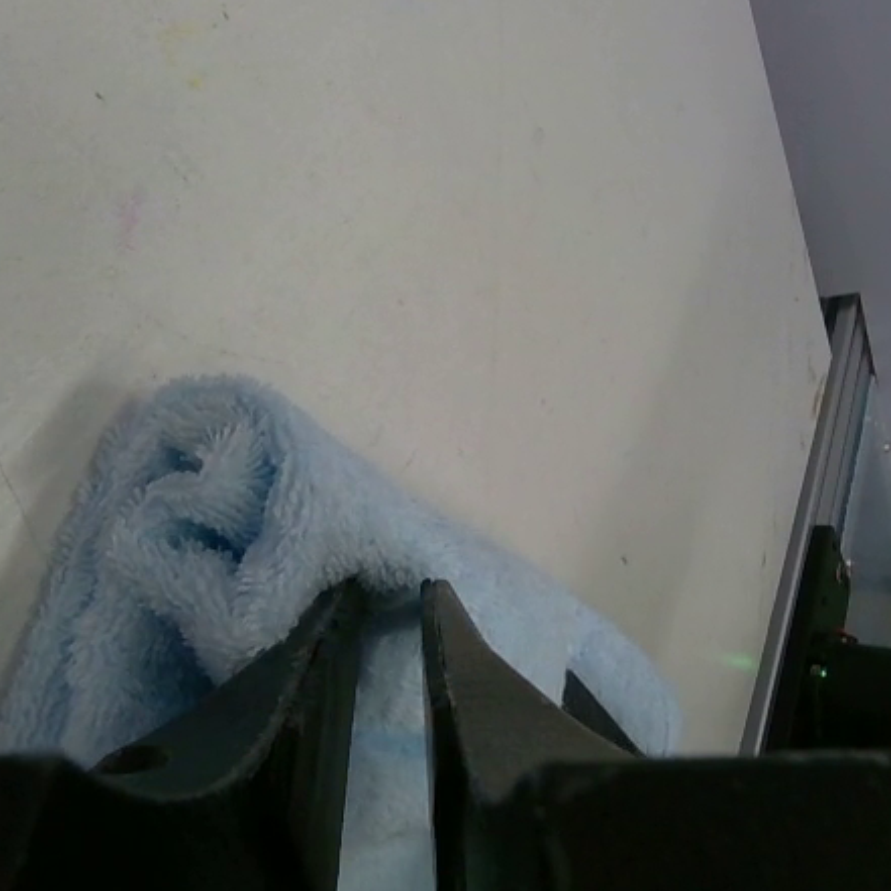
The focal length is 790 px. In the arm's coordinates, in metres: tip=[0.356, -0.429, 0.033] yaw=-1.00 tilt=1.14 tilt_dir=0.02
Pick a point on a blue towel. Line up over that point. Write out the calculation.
Blue towel: at (221, 510)
Where the gripper would land: (389, 587)
Offset right in the image ≈ -0.033 m
Offset up in the image ≈ 0.015 m
Image right, in the arm's axes = (cos(yaw), sin(yaw)) = (cos(-1.00), sin(-1.00)) = (0.540, -0.841)
Image up, in the arm's axes = (-sin(yaw), cos(yaw)) = (0.841, 0.540)
Move = offset right * image right + offset up * image up = -0.033 * (0.540, -0.841) + 0.015 * (0.841, 0.540) = (-0.005, 0.036) m
Target = tip + move = (0.356, -0.429) + (-0.005, 0.036) = (0.351, -0.393) m
Length of the move = sqrt((-0.005)^2 + 0.036^2) = 0.036 m
Lined up before moving (within 0.02 m)? 0.036 >= 0.02, so no
